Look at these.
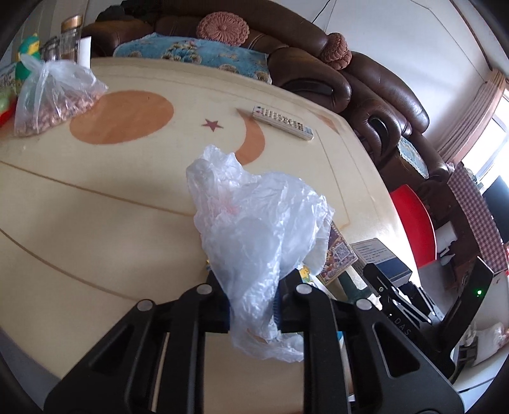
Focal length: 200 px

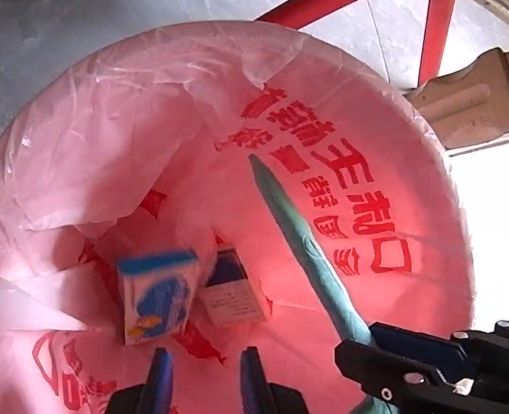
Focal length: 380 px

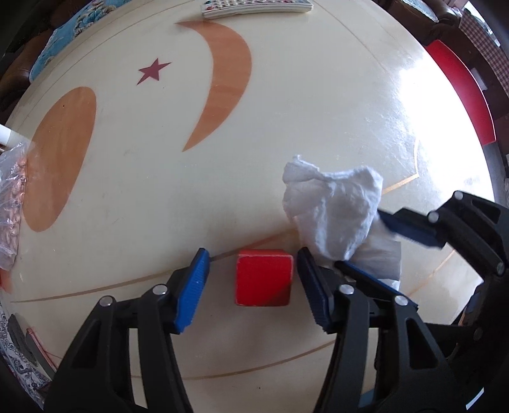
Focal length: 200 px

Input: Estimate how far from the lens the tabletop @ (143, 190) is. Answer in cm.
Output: 13.0
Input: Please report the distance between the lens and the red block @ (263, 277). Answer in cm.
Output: 9.5
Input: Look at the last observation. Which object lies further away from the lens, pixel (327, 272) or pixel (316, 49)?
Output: pixel (316, 49)
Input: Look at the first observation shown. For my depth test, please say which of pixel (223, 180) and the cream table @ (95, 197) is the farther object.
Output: cream table @ (95, 197)
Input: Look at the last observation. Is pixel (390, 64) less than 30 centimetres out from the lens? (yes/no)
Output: Yes.
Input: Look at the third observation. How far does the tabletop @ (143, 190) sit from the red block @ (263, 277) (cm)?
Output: 10.6
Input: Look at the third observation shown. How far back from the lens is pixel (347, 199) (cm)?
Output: 9.4
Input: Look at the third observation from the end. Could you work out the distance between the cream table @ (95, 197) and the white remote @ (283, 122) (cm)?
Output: 36.0
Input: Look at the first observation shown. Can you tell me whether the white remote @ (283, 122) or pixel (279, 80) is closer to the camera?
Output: white remote @ (283, 122)
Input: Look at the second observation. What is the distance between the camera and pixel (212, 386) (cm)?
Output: 29.5
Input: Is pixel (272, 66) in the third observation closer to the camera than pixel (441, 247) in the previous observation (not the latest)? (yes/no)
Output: Yes.
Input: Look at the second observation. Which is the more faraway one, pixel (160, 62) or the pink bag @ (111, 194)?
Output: pink bag @ (111, 194)
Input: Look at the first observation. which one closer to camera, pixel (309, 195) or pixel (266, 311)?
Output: pixel (266, 311)
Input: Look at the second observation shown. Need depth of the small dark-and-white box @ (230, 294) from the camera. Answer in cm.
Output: 36.1
